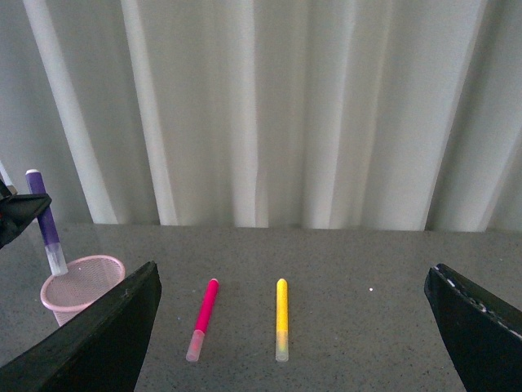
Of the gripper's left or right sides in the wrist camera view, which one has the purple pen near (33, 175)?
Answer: Left.
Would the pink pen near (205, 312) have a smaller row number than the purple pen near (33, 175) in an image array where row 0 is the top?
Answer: No.
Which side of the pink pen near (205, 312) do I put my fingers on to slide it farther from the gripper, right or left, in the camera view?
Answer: Right.
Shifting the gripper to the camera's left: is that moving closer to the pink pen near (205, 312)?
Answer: Yes.
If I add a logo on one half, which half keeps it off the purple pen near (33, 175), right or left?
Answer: Right.
